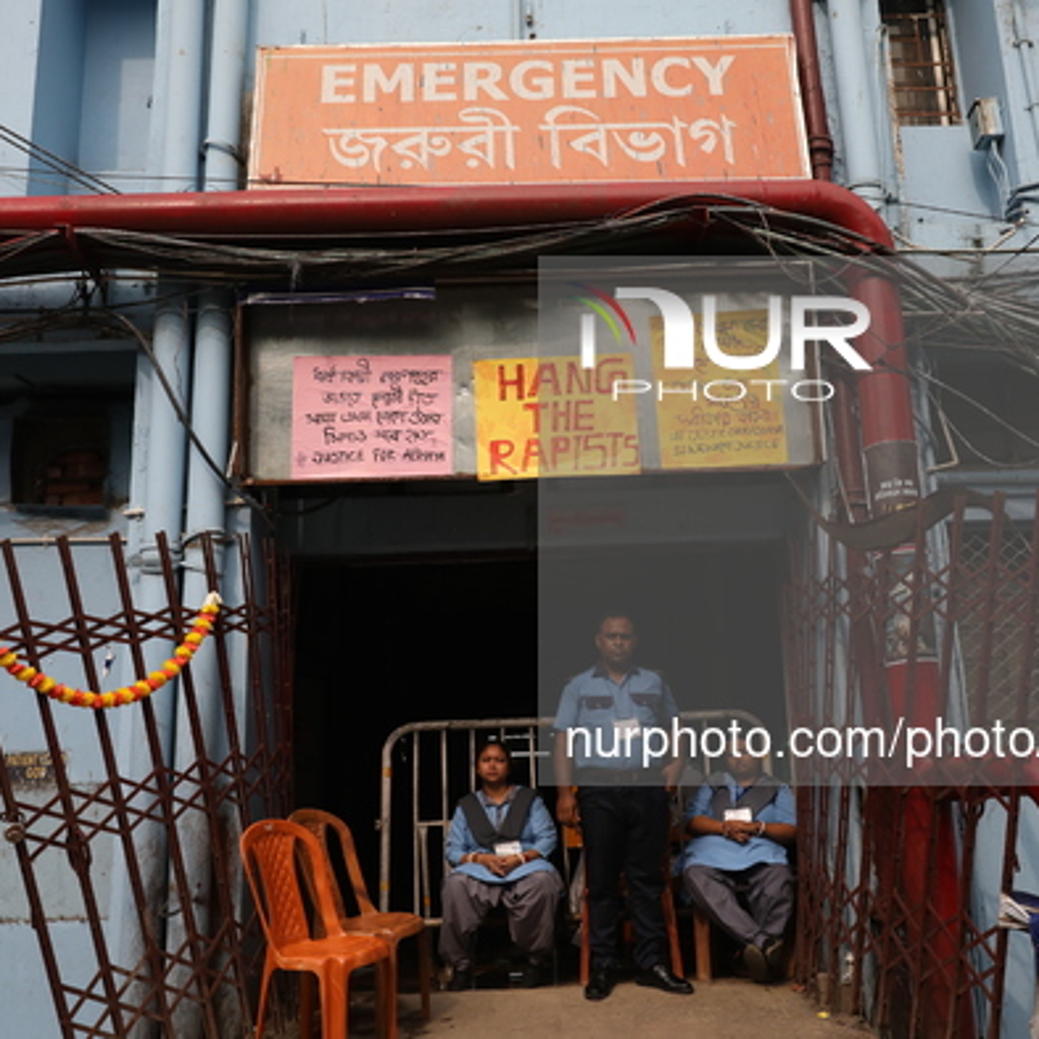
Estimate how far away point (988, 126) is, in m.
6.781
